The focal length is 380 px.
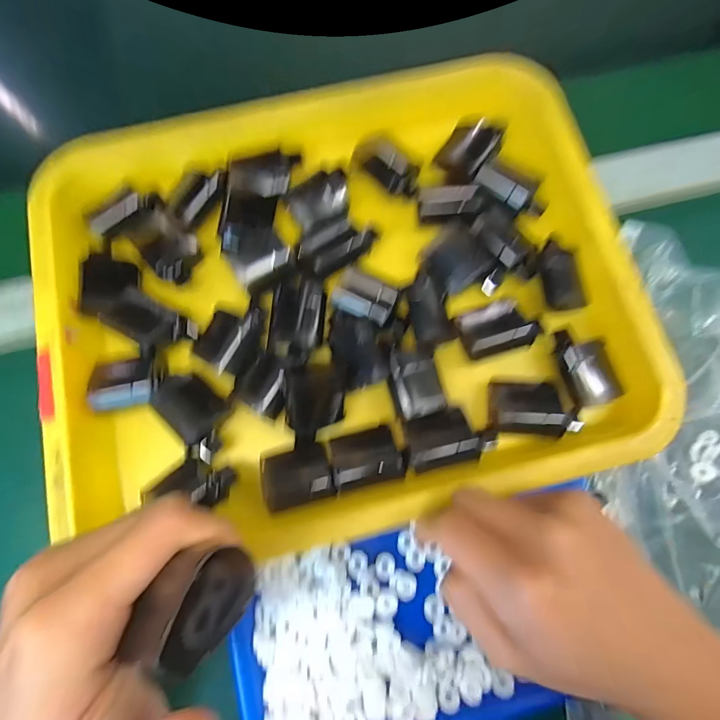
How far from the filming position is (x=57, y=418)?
0.23 metres

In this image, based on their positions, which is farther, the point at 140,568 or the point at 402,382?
the point at 402,382

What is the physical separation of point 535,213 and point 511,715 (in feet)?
1.06

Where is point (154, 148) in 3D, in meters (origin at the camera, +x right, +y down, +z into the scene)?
(-0.150, -0.155, 0.279)

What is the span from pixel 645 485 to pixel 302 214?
31.2cm

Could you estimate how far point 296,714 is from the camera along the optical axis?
23.7 cm

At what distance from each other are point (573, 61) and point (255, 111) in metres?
0.89

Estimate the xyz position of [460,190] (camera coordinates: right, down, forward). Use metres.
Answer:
(0.071, -0.120, 0.272)

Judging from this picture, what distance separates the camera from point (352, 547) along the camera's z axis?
0.27 meters

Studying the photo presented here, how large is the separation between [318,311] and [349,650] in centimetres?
22.2

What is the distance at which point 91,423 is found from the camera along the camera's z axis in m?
0.24

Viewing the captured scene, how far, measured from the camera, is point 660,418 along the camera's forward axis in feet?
0.75

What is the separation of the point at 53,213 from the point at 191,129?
0.11m

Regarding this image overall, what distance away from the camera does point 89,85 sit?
5.289 feet

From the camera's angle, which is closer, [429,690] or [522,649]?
[522,649]

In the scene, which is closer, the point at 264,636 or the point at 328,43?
the point at 264,636

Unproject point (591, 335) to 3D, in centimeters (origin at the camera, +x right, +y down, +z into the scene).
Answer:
(16.2, -1.7, 26.8)

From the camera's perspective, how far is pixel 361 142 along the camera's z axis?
280 mm

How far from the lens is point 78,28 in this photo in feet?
4.84

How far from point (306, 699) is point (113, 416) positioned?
0.22 m

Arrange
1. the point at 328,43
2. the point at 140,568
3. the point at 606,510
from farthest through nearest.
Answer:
1. the point at 328,43
2. the point at 606,510
3. the point at 140,568

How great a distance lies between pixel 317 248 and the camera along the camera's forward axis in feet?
0.88

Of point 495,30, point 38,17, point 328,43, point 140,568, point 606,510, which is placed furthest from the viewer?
point 38,17
